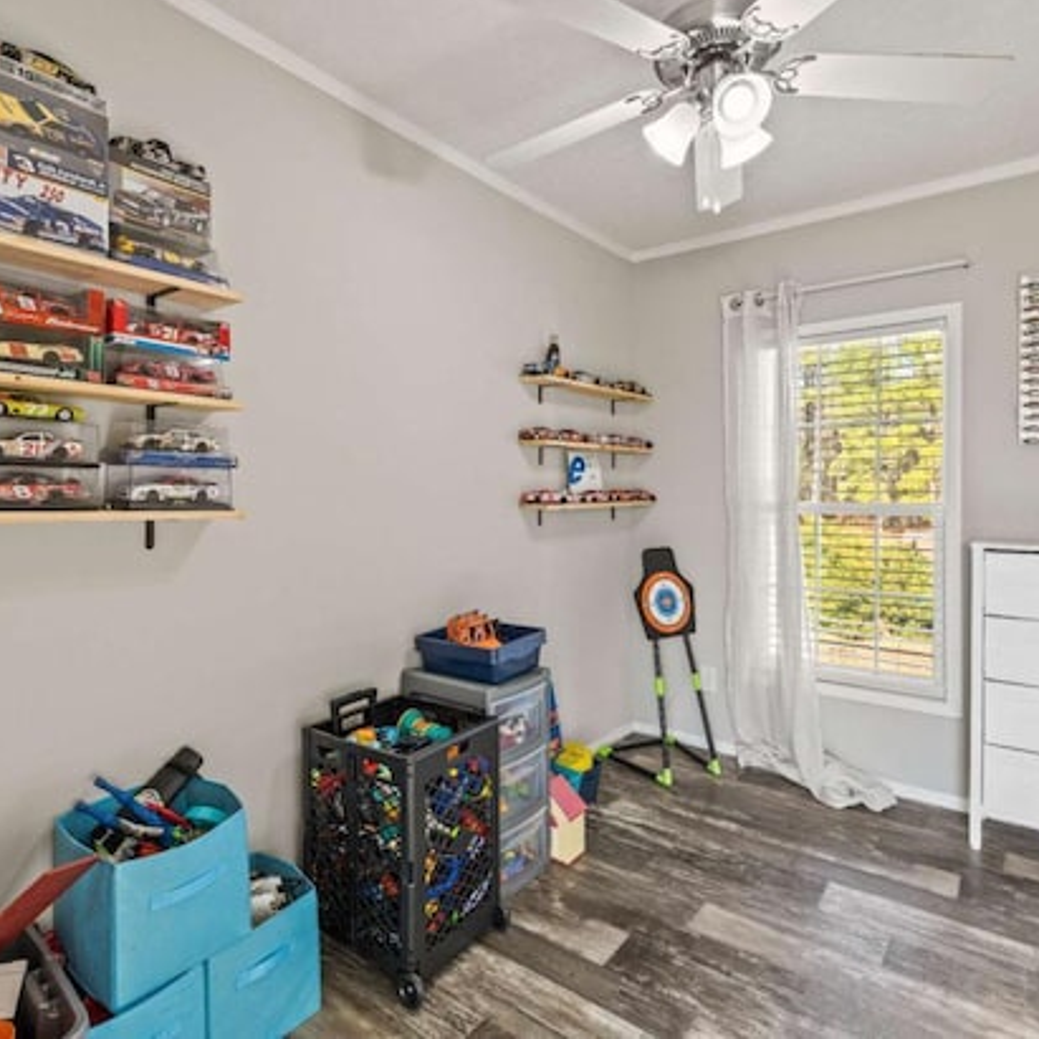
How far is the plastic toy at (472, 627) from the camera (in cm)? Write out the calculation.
Edges: (444, 627), (498, 634)
Actual span ≈ 18.9 cm
Apparent span = √((498 − 444)² + (634 − 627)²) = 54 px
Focal length ≈ 700 px
Depth = focal length × actual span / apparent span = 700 × 18.9 / 54 = 245.0 cm
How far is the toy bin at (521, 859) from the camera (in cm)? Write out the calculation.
Edges: (545, 807), (507, 900)
Actual span ≈ 33.4 cm
Apparent span = √((545 − 507)² + (900 − 807)²) = 100 px
Depth = focal length × actual span / apparent span = 700 × 33.4 / 100 = 233.8 cm
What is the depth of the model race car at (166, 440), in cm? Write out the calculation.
Edges: (121, 441), (224, 446)
Actual span ≈ 24.7 cm
Apparent span = √((224 − 121)² + (446 − 441)²) = 103 px
Depth = focal length × actual span / apparent span = 700 × 24.7 / 103 = 167.9 cm
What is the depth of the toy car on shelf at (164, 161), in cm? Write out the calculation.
Edges: (109, 143), (205, 167)
Actual span ≈ 23.4 cm
Apparent span = √((205 − 109)² + (167 − 143)²) = 99 px
Depth = focal length × actual span / apparent span = 700 × 23.4 / 99 = 165.5 cm
